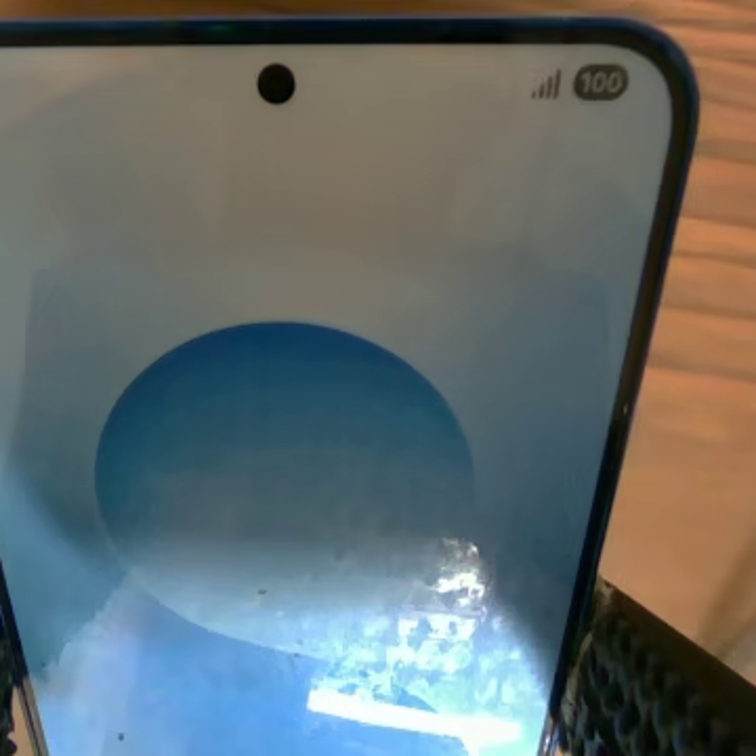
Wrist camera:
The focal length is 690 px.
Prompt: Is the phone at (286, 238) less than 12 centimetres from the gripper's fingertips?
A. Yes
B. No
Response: A

